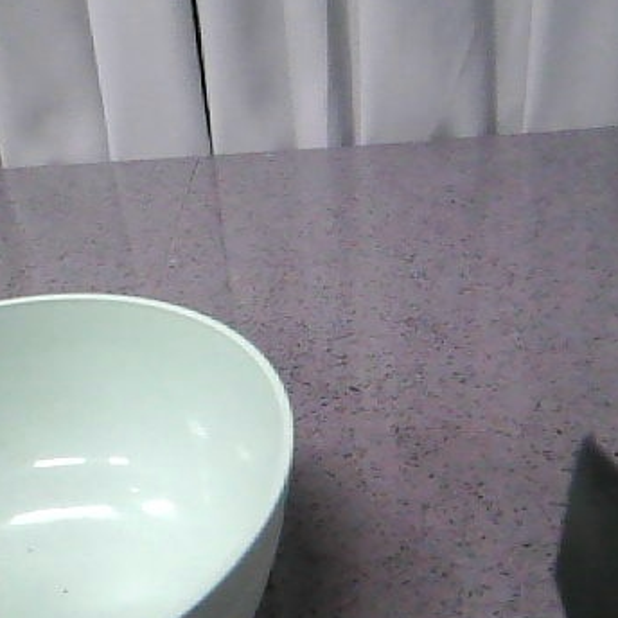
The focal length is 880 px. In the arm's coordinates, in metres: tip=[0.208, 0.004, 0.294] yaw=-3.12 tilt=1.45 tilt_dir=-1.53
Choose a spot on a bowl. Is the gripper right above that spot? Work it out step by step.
Bowl: pixel (105, 432)
Going straight down, the gripper lands: below the image
Gap right in the image ≈ -0.082 m
Gap up in the image ≈ 0.218 m
Image right, in the arm's axes = (cos(yaw), sin(yaw)) = (cos(-3.12), sin(-3.12)) = (-1.000, -0.022)
Image up, in the arm's axes = (-sin(yaw), cos(yaw)) = (0.022, -1.000)
Move = gap right × image right + gap up × image up = -0.082 × (-1.000, -0.022) + 0.218 × (0.022, -1.000) = (0.087, -0.216) m
New position = tip + move = (0.208, 0.004) + (0.087, -0.216) = (0.295, -0.212) m
Length of the move = √(0.087² + (-0.216)²) = 0.233 m
Lined up (within 0.02 m)? 0.233 ≥ 0.02, so no
